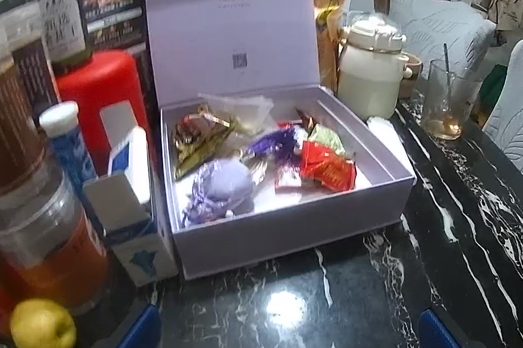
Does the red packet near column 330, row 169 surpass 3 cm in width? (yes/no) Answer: Yes
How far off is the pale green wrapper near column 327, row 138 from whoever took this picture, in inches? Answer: That's 14.6 in.
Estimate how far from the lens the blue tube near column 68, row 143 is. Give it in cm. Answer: Roughly 19.8 cm.
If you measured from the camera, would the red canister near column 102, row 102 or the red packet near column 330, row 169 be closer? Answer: Pretty sure it's the red canister.
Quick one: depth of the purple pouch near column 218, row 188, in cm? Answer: Around 28.9 cm.
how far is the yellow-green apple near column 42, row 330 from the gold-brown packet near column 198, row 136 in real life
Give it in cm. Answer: Roughly 26.3 cm.
